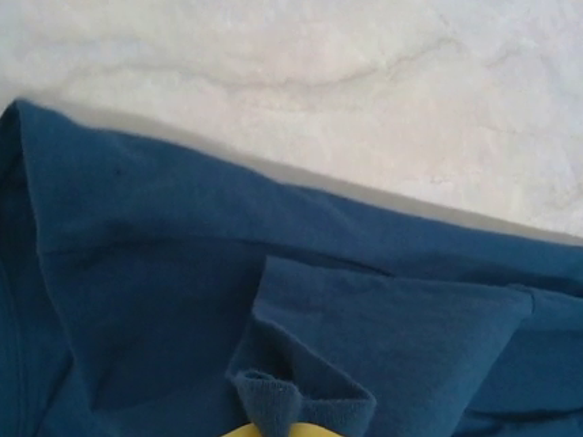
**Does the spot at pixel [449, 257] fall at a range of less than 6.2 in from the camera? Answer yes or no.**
no

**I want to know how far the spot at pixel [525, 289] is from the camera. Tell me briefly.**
12.9 in or so.

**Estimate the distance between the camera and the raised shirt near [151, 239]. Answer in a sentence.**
It's roughly 9.2 in from the lens.

